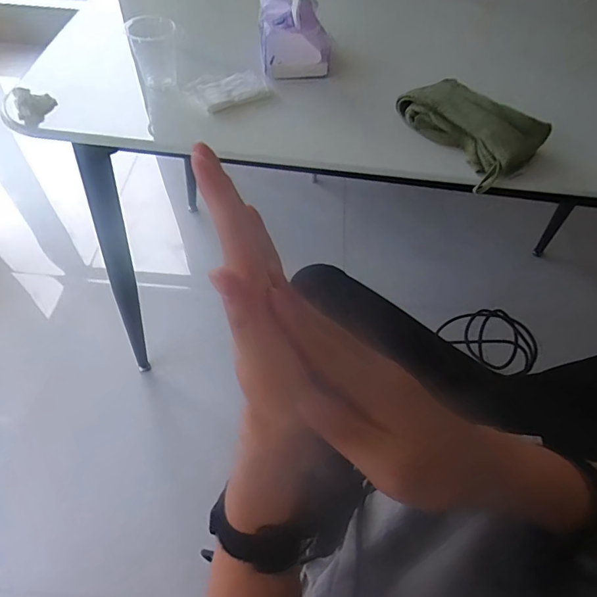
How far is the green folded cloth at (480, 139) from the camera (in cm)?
61.0
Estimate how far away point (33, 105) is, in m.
0.597
